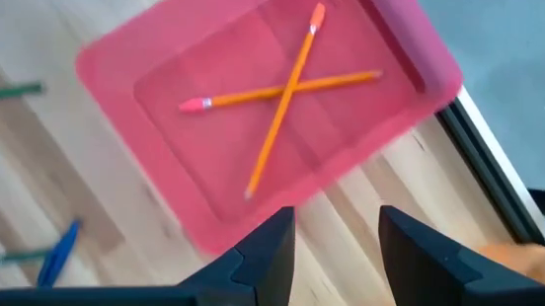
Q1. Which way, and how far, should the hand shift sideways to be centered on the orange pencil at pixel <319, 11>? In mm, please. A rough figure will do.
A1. 3 to the left

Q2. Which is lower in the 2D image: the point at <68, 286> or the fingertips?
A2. the point at <68, 286>

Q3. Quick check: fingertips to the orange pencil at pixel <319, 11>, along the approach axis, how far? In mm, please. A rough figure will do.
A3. 252

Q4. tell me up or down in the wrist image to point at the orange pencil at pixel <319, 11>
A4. up

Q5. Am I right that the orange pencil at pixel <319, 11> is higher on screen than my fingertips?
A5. yes

